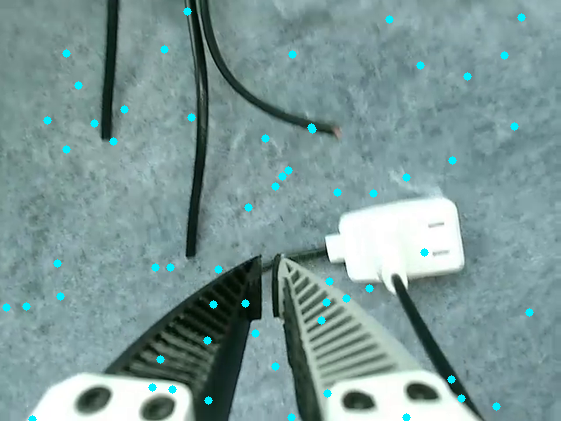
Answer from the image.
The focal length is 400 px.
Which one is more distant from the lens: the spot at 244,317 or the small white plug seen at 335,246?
small white plug seen at 335,246
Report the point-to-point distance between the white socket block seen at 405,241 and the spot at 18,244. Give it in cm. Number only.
18.7
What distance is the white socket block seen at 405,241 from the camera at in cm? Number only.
16.3
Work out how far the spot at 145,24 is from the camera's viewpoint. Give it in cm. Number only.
17.5
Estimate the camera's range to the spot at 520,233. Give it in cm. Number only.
17.9
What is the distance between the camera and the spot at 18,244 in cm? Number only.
20.3
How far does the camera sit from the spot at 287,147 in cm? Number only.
17.8
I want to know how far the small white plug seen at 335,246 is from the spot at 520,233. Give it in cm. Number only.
8.3
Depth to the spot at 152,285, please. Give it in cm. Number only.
19.9
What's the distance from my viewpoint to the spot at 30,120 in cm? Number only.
19.0
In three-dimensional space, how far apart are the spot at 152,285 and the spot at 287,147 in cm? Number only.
9.6
